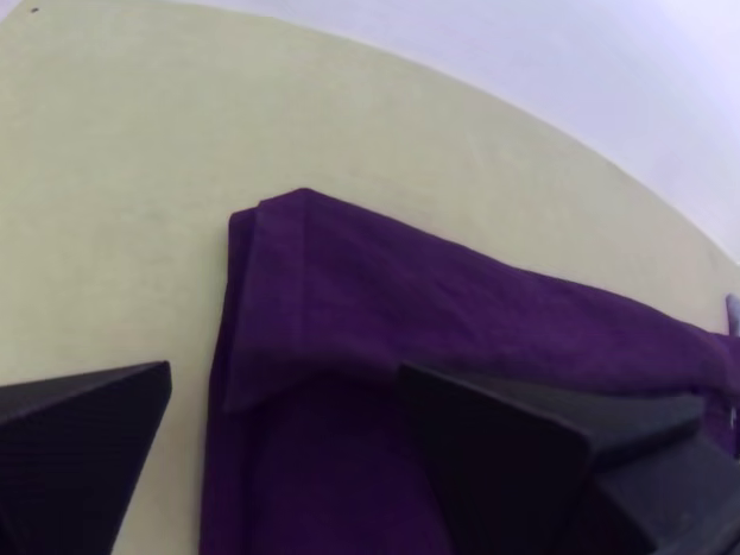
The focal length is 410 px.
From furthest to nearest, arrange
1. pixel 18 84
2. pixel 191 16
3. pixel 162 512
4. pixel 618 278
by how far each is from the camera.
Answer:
pixel 618 278
pixel 191 16
pixel 18 84
pixel 162 512

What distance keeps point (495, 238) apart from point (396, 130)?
3.70 inches

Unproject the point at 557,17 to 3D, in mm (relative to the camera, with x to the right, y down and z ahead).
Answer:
(228, -280, 357)

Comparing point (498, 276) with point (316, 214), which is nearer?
point (316, 214)

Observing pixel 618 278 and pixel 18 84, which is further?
pixel 618 278

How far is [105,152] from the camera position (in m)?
0.169

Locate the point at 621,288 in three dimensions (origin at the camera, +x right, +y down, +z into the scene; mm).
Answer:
(219, 10, 304)

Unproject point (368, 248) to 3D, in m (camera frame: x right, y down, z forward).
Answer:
(0.000, -0.012, 0.168)

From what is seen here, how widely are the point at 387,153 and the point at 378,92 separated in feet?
0.192

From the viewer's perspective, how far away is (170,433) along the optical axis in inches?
5.41

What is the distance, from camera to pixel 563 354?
0.662ft

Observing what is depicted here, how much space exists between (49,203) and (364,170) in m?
0.170

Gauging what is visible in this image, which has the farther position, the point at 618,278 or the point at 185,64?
the point at 618,278

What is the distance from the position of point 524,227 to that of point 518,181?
0.140 ft

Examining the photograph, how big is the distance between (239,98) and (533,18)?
0.353m

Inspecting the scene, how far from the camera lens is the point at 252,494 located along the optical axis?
136mm

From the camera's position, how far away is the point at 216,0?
1.111 feet

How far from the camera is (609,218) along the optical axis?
340mm

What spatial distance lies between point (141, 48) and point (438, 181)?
212mm

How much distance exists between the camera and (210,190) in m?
0.186

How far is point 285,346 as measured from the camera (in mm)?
139

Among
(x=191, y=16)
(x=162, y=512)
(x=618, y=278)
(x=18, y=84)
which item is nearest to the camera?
(x=162, y=512)

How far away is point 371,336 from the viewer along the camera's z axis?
0.154 meters
